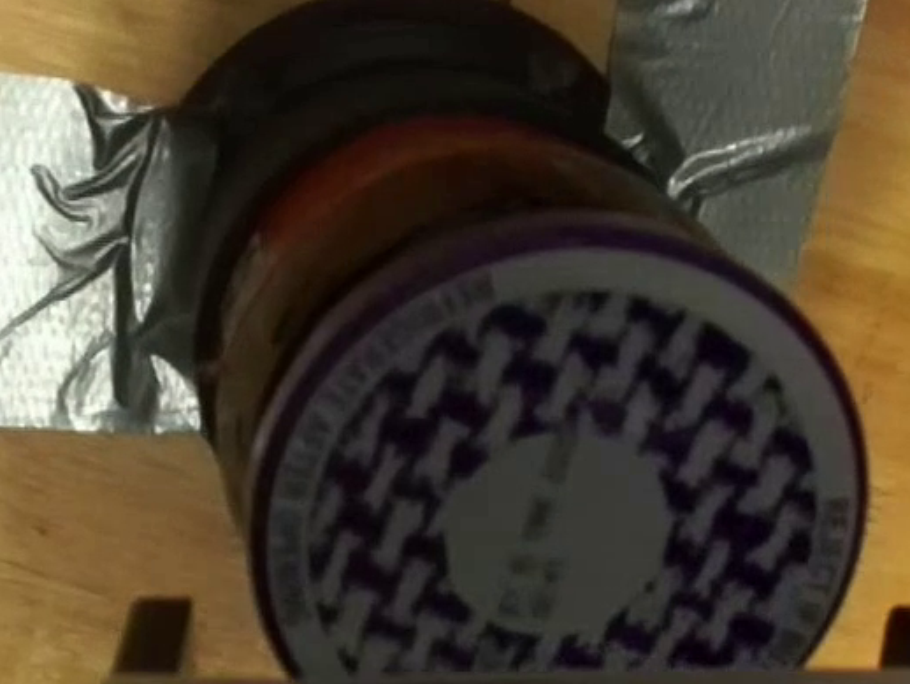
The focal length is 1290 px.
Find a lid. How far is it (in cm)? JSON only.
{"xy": [561, 472], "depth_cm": 13.8}
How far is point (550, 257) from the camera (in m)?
0.13
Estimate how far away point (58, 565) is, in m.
0.28
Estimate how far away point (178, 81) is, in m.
0.24
